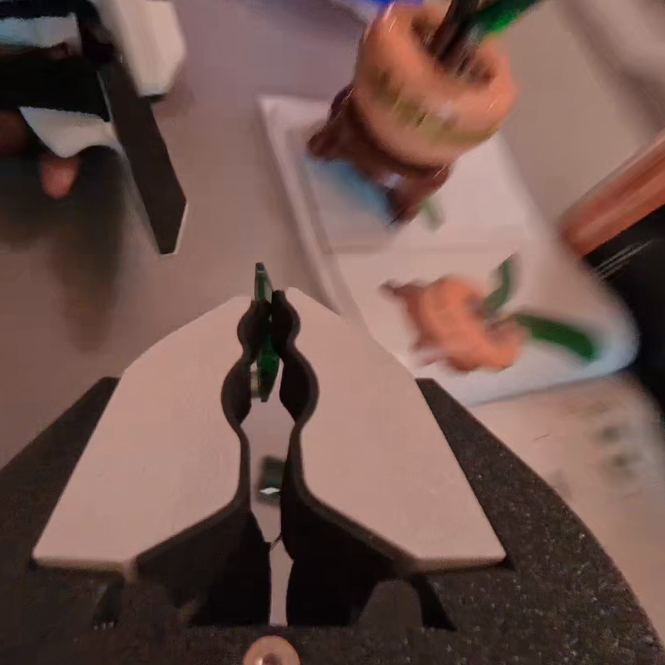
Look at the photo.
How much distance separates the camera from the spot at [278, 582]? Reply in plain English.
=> The spot at [278, 582] lies at roughly 16.9 centimeters from the camera.
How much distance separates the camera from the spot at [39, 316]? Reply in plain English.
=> The spot at [39, 316] lies at roughly 16.8 centimeters from the camera.
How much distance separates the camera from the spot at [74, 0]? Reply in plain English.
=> The spot at [74, 0] lies at roughly 16.3 centimeters from the camera.
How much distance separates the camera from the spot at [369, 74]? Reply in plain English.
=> The spot at [369, 74] lies at roughly 23.1 centimeters from the camera.
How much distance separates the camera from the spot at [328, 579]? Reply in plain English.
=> The spot at [328, 579] lies at roughly 7.3 centimeters from the camera.
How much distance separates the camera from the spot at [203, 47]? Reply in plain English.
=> The spot at [203, 47] lies at roughly 27.3 centimeters from the camera.
